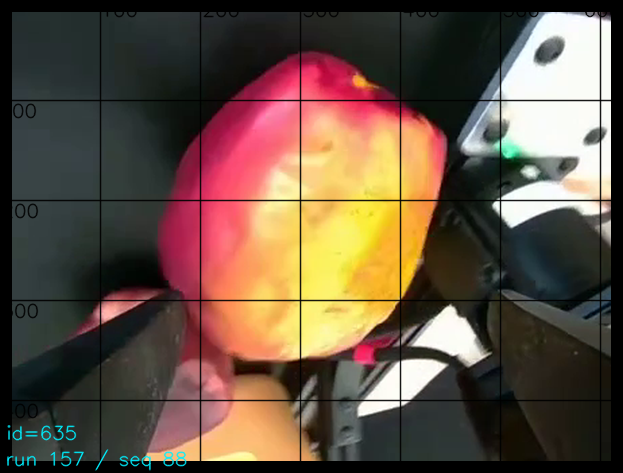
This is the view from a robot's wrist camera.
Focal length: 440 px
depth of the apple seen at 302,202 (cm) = 11
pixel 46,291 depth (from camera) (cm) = 18
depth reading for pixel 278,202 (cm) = 11
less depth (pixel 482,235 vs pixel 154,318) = pixel 154,318
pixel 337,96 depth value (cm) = 10
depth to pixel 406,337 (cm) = 29
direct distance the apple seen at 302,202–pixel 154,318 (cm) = 4
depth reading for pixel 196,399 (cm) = 18
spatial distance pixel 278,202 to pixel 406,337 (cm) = 21
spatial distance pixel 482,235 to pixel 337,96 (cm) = 8
